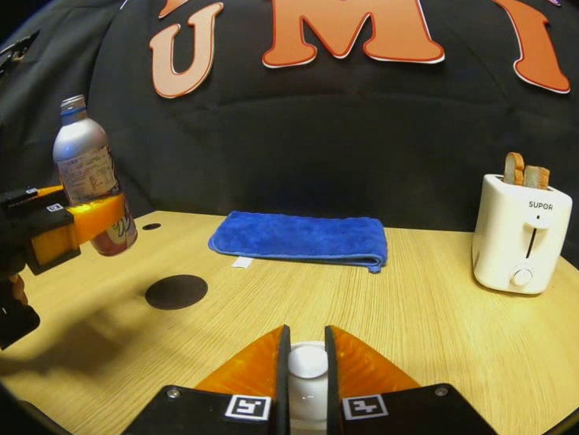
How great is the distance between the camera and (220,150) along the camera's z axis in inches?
23.84

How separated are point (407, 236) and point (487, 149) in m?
0.274

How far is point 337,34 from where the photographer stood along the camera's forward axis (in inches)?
14.77

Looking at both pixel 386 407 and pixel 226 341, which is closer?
pixel 386 407

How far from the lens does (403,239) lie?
478 mm

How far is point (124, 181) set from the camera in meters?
0.708

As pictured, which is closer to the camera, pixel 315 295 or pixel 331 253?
pixel 315 295

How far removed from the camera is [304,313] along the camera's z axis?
0.910 feet

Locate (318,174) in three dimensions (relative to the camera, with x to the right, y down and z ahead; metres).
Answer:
(0.063, -0.107, 0.544)

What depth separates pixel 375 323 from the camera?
0.804 feet

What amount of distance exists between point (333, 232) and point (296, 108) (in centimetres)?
30.5

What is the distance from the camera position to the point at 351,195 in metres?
0.538

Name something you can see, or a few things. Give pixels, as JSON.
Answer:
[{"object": "teacup lid", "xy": [308, 373]}]

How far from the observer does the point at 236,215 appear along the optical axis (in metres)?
0.616

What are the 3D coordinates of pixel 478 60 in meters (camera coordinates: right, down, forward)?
(0.355, -0.349, 0.288)

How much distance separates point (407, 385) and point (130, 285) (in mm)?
411

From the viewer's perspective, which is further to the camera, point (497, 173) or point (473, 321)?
point (497, 173)

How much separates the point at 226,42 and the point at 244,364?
2.213ft
